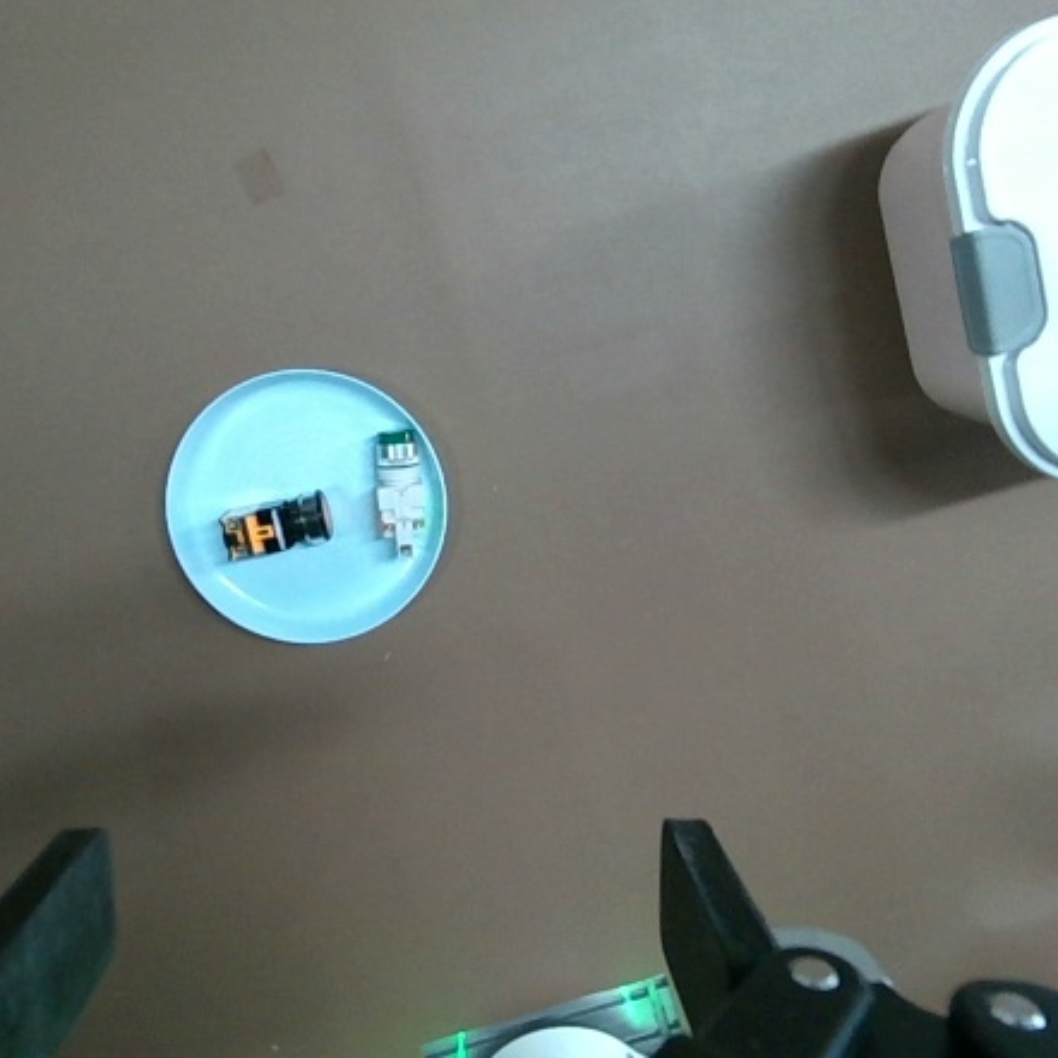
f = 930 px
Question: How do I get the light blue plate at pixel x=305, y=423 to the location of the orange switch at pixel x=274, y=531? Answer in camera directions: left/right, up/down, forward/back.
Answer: left by 2.0cm, down by 7.1cm and back by 0.2cm

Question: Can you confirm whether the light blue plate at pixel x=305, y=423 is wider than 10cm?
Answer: yes

